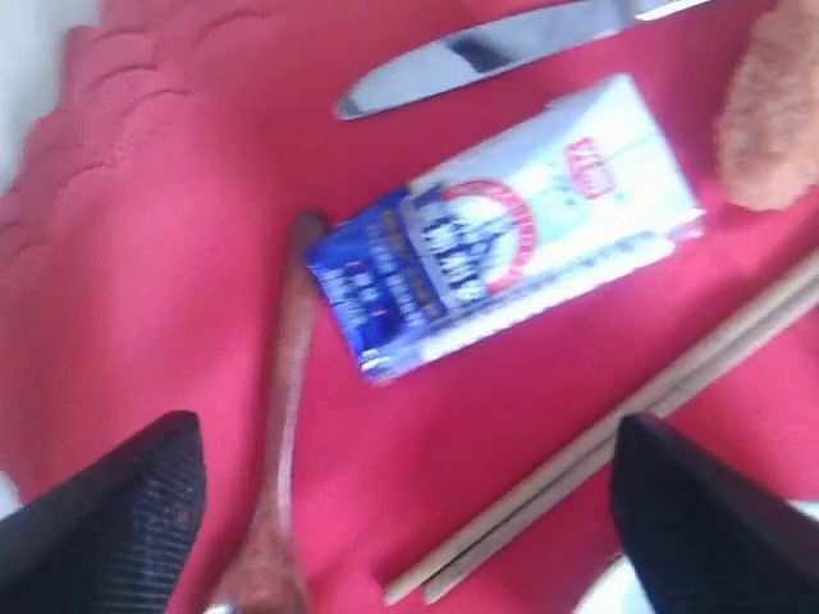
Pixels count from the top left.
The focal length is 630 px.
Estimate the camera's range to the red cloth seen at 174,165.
It's roughly 23.3 centimetres from the lens.
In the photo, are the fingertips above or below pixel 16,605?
In the photo, the fingertips are above pixel 16,605.
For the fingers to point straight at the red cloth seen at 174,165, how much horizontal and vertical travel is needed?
8.5 centimetres to the left and 3.2 centimetres up, then it's aligned.
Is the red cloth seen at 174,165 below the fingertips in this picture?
No.
